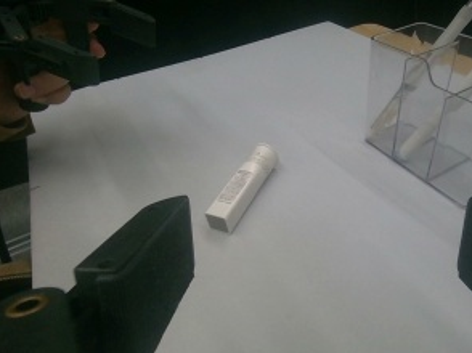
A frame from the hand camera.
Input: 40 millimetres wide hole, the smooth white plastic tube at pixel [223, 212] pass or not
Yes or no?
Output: yes
